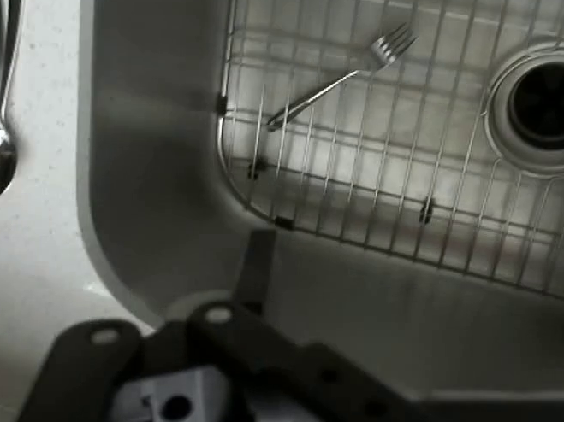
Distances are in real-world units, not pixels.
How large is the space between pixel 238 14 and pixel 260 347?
1.872ft

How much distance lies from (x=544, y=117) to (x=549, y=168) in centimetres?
5.1

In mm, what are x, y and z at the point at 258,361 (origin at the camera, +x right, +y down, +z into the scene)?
(-4, 24, 101)

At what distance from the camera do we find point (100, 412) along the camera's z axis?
9.3 centimetres

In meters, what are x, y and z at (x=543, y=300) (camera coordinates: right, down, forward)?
(0.269, 0.092, 0.629)

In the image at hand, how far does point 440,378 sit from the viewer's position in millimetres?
502

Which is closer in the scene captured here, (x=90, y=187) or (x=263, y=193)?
(x=90, y=187)

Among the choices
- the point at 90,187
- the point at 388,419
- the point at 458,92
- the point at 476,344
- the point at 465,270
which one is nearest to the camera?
the point at 388,419

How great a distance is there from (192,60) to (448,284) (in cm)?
34.5

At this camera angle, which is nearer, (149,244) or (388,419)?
(388,419)

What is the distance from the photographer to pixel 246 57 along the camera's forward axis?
2.121 ft

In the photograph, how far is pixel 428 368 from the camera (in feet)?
1.682

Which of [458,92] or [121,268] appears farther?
[458,92]

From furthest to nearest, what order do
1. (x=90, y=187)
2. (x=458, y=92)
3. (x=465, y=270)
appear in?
(x=465, y=270)
(x=458, y=92)
(x=90, y=187)

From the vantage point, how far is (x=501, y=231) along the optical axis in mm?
635

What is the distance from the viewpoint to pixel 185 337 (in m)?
0.116

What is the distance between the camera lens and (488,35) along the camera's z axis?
1.876 feet

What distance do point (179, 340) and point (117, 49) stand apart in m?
0.418

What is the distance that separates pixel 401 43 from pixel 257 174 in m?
0.211

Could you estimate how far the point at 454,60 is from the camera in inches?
23.25

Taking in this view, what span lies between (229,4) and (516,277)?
1.329 ft

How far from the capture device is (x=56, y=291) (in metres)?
0.530

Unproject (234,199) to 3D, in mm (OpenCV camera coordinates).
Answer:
(-52, -13, 697)
